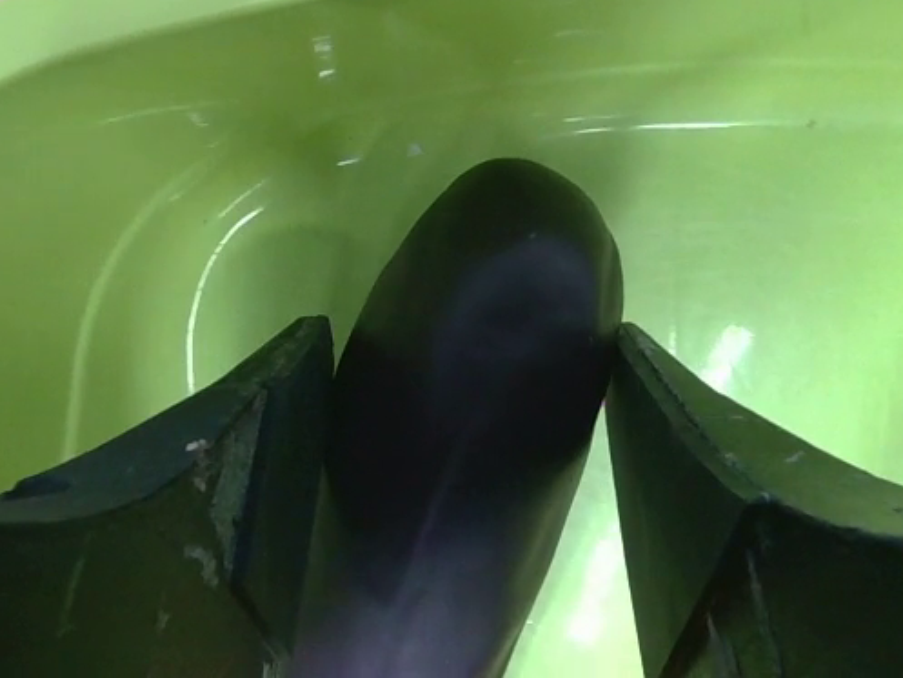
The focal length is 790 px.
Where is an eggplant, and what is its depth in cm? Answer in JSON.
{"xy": [480, 349], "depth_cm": 11.7}
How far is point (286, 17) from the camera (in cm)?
8.8
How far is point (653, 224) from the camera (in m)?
0.165
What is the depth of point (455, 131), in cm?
15.4
